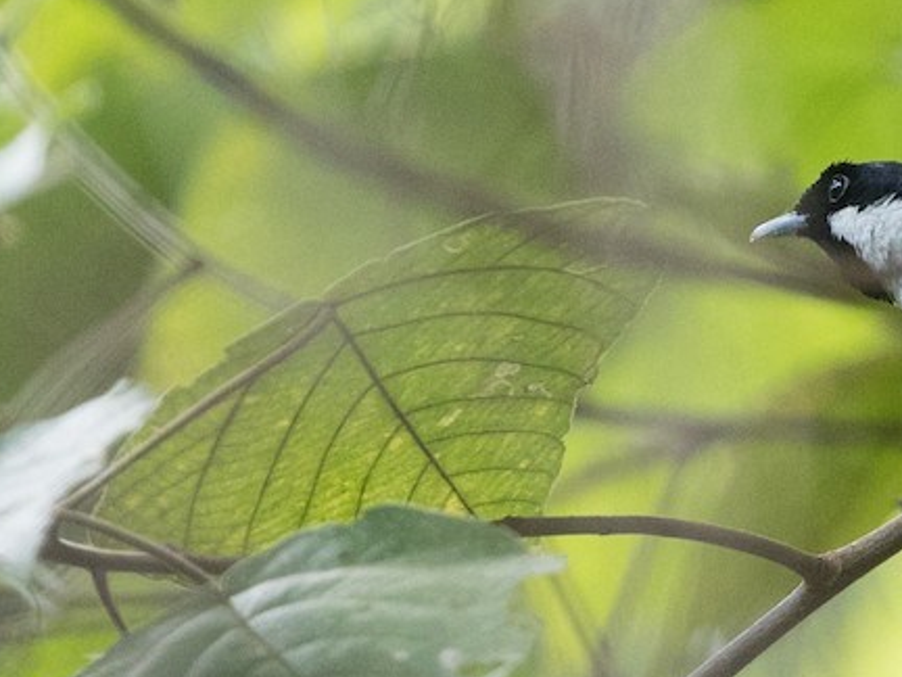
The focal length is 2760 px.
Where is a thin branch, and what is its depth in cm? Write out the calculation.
Location: (677, 529)
Edge pixels: (506, 517), (827, 556)
Apparent size = sqrt((827 - 506)**2 + (556 - 517)**2) = 323 px
Physical size ~ 4.7 cm
Depth = focal length * physical size / apparent size = 2760 * 4.7 / 323 = 40.2 cm
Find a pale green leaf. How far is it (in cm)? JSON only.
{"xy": [289, 667], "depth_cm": 38.7}
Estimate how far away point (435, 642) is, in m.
0.378
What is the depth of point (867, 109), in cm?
65.9
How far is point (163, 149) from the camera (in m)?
0.694
